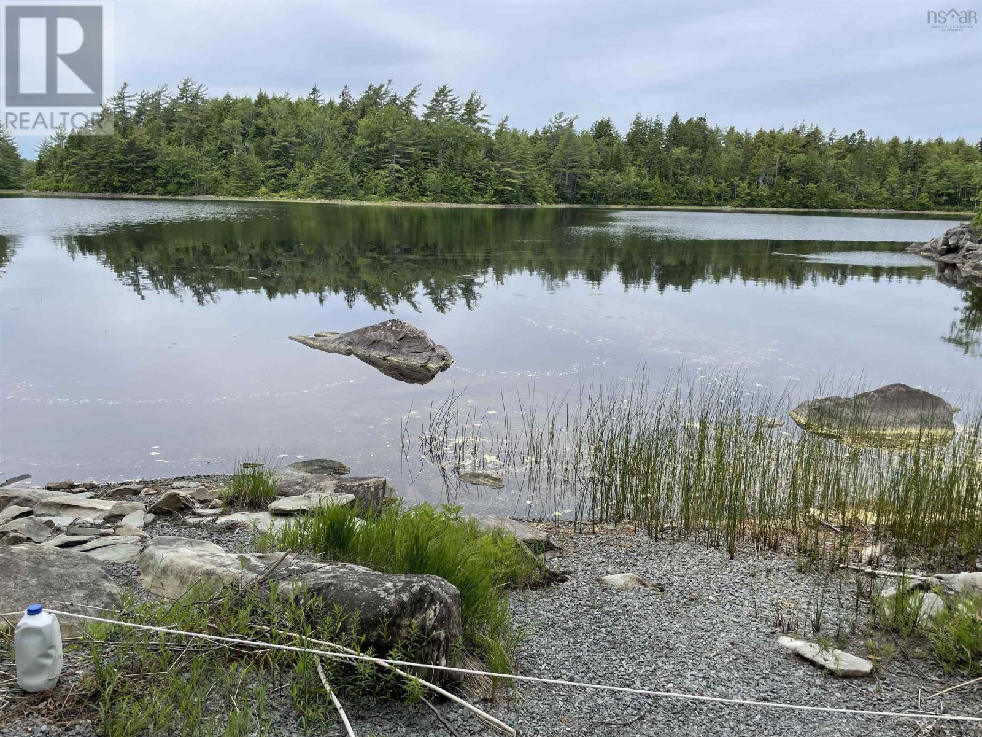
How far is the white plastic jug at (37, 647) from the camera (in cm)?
280.1
